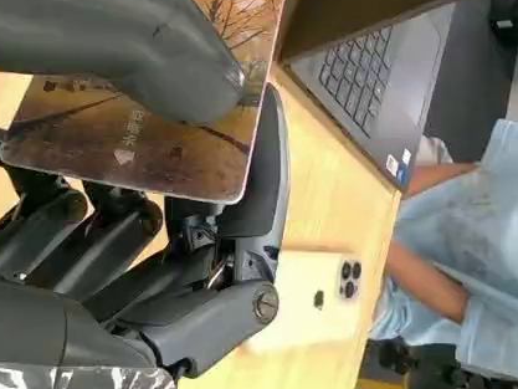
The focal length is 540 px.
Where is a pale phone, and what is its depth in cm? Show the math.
Pixel: (318, 276)
Opposite edges: (297, 251), (308, 344)
Apparent size = √((308 − 297)² + (344 − 251)²) = 94 px
Physical size ≈ 8.1 cm
Distance from the camera = focal length × physical size ÷ apparent size = 540 × 8.1 ÷ 94 = 46.5 cm
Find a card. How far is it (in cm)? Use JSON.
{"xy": [87, 136], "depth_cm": 12.3}
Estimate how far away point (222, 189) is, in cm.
11.7
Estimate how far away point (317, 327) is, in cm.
45.6
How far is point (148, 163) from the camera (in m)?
0.120
